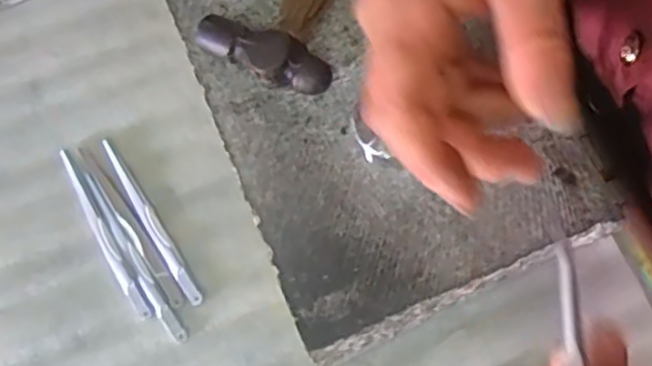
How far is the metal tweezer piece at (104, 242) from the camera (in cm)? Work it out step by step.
Edges: (63, 149), (148, 320)
Actual span ≈ 9.8 cm
Span in pixels = √((148 − 63)² + (320 − 149)²) = 191 px
Focal length ≈ 660 px
Distance from the camera = focal length × actual span / span in pixels = 660 × 9.8 / 191 = 33.9 cm
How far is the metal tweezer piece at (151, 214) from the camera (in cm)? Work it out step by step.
Edges: (102, 140), (200, 305)
Actual span ≈ 10.0 cm
Span in pixels = √((200 − 102)² + (305 − 140)²) = 192 px
Distance from the camera = focal length × actual span / span in pixels = 660 × 10.0 / 192 = 34.4 cm
